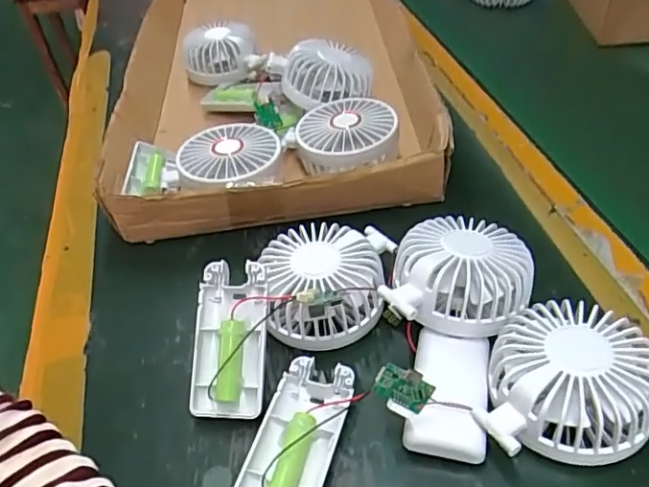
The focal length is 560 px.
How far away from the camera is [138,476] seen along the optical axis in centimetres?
32.2

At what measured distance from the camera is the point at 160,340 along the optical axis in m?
0.396

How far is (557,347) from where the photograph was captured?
0.304 m

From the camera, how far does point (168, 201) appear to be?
433 millimetres

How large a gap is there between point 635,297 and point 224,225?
307 millimetres

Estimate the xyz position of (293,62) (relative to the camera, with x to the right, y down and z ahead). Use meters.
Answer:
(-0.029, -0.173, 0.539)

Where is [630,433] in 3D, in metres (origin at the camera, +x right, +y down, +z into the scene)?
(0.156, 0.097, 0.288)

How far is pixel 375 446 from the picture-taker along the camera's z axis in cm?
32.2

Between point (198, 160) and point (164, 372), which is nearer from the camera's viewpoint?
point (164, 372)

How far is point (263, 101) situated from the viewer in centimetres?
56.8

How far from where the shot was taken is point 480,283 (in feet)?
1.126

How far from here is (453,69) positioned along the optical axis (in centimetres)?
63.7

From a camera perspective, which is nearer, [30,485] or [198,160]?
[30,485]

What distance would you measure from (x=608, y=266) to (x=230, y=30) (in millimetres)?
468

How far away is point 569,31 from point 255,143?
0.453 metres

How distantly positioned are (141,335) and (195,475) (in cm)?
11.8

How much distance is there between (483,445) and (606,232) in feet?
0.698

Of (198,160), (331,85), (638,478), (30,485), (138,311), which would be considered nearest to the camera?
(30,485)

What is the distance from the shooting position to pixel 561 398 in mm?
288

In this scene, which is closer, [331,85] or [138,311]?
[138,311]

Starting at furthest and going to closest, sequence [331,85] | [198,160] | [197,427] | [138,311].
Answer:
[331,85]
[198,160]
[138,311]
[197,427]

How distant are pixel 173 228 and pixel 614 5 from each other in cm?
55.2

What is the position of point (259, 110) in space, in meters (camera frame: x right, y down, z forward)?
(-0.063, -0.128, 0.542)
